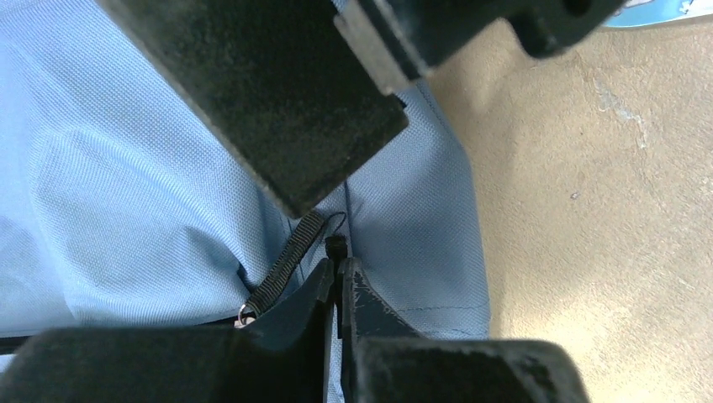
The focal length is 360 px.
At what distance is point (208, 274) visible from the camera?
0.489 ft

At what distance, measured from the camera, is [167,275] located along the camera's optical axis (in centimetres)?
15.2

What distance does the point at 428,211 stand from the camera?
0.136 meters

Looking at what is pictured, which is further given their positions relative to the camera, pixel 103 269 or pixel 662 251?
pixel 103 269

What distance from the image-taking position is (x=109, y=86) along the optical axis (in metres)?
0.132

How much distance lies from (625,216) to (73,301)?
24.1 cm

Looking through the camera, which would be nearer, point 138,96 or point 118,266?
point 138,96

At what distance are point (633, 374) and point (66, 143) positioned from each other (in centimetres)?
24.1

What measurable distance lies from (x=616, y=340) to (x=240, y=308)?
151 millimetres

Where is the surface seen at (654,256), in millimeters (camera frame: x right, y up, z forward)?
(108, -19, 132)

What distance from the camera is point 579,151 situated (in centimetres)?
13.8

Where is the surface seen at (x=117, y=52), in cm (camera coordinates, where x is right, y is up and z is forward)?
(-8.9, 5.6, 13.0)

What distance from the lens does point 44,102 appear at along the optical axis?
0.138m

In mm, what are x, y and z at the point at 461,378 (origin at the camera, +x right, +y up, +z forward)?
(9, -15, 31)

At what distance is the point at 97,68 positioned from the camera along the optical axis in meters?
0.132

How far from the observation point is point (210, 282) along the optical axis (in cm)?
14.8

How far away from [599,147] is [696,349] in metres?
0.081

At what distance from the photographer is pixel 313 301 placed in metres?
0.095

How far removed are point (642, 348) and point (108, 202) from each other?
0.223 meters

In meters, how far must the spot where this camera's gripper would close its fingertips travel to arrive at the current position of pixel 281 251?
0.028

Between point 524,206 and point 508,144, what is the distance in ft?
0.087

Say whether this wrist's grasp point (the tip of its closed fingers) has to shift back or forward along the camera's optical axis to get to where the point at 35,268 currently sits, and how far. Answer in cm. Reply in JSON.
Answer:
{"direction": "forward", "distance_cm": 4.7}

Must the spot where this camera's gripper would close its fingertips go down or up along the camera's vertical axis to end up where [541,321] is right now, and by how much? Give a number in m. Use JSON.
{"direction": "down", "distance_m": 0.025}

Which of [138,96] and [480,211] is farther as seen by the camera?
[480,211]

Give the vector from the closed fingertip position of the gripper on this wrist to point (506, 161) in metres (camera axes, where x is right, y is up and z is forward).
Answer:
(0.068, 0.043, 0.002)
